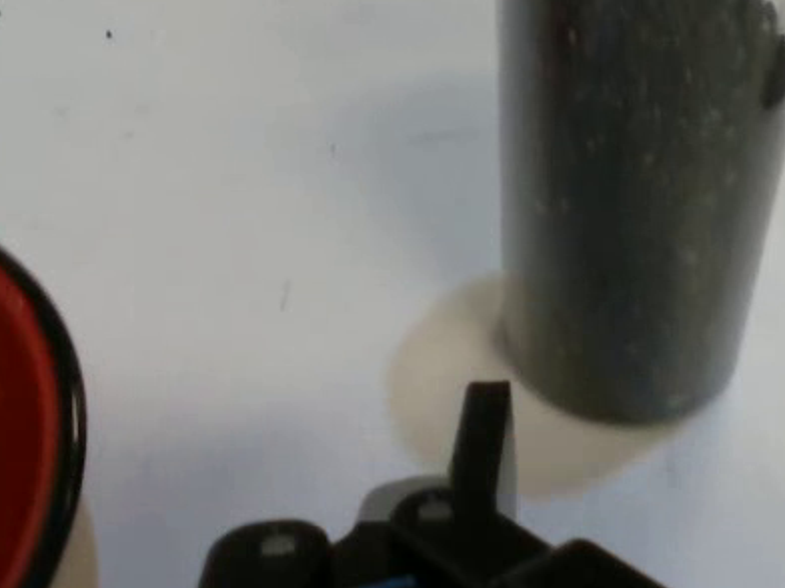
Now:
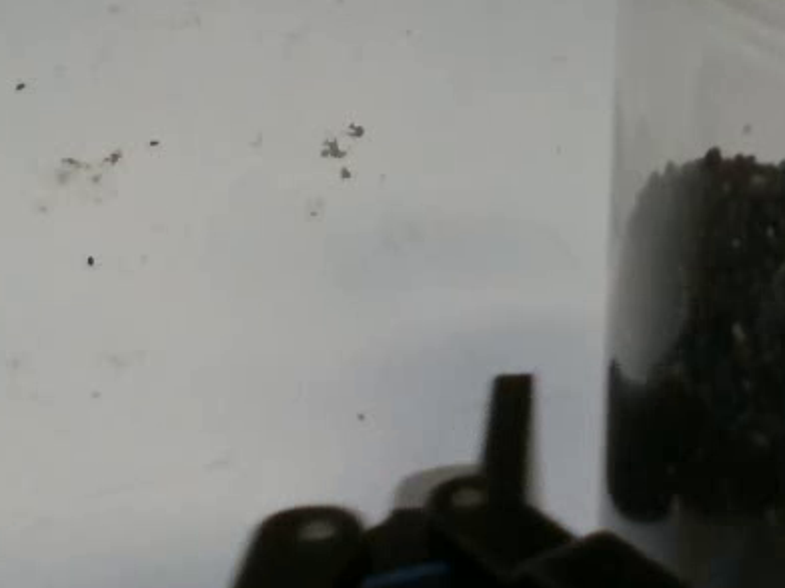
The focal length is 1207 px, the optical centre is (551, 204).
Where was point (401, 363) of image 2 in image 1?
[358, 107]
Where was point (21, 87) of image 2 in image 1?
out of view
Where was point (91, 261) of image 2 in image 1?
[109, 34]
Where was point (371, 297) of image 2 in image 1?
[333, 59]
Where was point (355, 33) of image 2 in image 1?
out of view
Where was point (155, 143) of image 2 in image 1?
out of view
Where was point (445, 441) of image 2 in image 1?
[394, 161]
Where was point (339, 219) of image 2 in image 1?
[303, 0]
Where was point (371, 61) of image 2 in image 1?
out of view
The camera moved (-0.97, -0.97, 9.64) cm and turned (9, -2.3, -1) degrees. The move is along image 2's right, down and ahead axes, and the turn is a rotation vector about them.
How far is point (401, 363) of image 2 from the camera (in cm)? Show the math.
Match in image 1: (358, 107)
Lens distortion: small
Corrected for the turn = (358, 107) rotated by (-9, 2.3, 1) degrees = (408, 294)
Parallax in y = 294 − 363 = -69 px
Pixels from centre = 294 − 204 = 90 px
Depth = (focal length × move down − pixels from centre × move ahead) ÷ parallax = (1207 × (-0.97) − 90 × 9.64) ÷ (-69) = (-1170.79 − 867.6) ÷ (-69) = -2038.39 ÷ (-69) = 29.5 cm
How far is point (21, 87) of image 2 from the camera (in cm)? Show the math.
Match in image 1: out of view, so can't triangulate
Estimated depth ≈ 38.6 cm
